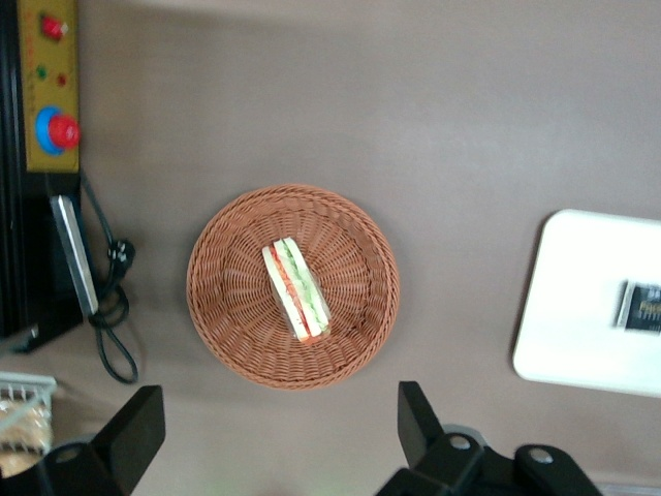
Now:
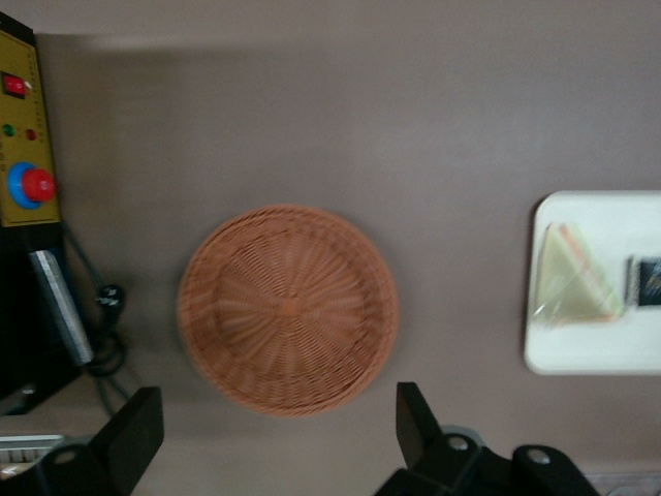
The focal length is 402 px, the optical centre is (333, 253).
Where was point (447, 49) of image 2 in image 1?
[484, 52]
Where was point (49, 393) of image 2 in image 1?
[52, 337]
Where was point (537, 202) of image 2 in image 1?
[547, 215]
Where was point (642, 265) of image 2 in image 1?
[637, 289]
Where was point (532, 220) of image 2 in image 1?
[540, 232]
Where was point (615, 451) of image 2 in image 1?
[581, 459]
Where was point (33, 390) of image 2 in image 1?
[37, 332]
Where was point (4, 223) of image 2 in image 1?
[27, 165]
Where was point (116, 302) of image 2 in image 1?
[125, 257]
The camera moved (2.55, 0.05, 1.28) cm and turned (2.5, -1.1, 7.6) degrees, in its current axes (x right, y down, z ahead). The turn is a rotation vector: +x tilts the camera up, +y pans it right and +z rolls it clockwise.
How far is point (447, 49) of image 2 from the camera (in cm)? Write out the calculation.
Same point in image 1: (484, 52)
Lens distortion: small
Without the rotation = (484, 52) rotated by (-2.5, 1.1, -7.6) degrees = (463, 54)
Parallax in x = 463 - 447 = 16 px
Pixels from centre = 463 - 333 = 130 px
Depth = (focal length * move right - pixels from centre * move ahead) / parallax = (402 * 2.55 - 130 * 1.28) / 16 = (1025.1 - 166.4) / 16 = 858.7 / 16 = 53.7 cm
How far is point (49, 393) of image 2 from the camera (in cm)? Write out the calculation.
Same point in image 1: (52, 337)
Lens distortion: small
Without the rotation = (52, 337) rotated by (-2.5, 1.1, -7.6) degrees = (75, 390)
Parallax in x = 75 - 49 = 26 px
Pixels from centre = 75 - 333 = -258 px
Depth = (focal length * move right - pixels from centre * move ahead) / parallax = (402 * 2.55 - (-258) * 1.28) / 26 = (1025.1 - (-330.24)) / 26 = 1355.34 / 26 = 52.1 cm
